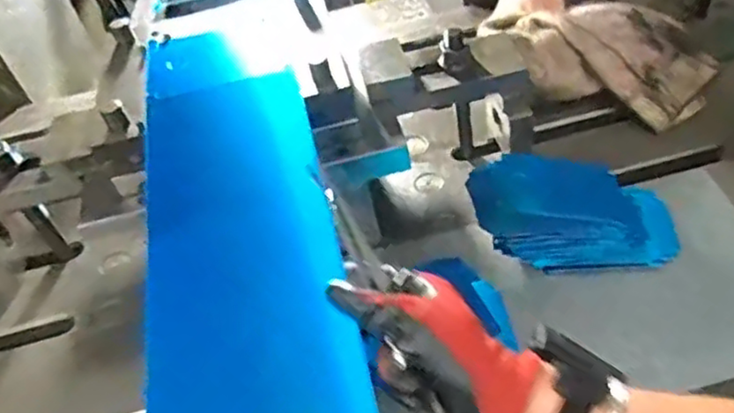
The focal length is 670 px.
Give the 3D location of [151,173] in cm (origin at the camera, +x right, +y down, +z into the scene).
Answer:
(-17.9, -2.7, 59.8)

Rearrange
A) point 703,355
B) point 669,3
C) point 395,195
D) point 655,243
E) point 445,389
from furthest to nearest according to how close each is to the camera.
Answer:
1. point 669,3
2. point 395,195
3. point 655,243
4. point 703,355
5. point 445,389

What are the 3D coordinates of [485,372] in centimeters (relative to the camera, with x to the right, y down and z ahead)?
(7.3, 10.3, 40.6)

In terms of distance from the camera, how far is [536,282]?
660 millimetres

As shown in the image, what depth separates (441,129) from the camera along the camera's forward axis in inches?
33.40

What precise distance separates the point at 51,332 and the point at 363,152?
0.378m

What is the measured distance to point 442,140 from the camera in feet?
2.765

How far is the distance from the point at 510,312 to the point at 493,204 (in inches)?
4.32

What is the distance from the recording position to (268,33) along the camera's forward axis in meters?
0.712

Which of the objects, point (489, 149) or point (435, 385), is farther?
point (489, 149)

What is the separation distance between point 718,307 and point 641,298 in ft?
0.237

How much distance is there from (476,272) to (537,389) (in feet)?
0.955

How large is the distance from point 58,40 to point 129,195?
0.674 meters

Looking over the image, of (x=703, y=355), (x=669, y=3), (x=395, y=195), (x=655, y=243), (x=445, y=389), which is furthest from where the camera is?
(x=669, y=3)

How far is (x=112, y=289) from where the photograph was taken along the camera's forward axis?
77.1 centimetres

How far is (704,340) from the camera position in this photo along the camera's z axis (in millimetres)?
592

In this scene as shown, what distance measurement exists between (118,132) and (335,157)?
193 mm

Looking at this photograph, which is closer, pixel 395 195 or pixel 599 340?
pixel 599 340

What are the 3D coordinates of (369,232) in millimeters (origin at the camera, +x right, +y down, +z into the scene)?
(5, 28, 720)

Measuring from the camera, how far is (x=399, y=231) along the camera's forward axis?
740mm

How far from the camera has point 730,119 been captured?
184.4 cm

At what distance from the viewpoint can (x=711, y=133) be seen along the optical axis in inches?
72.34
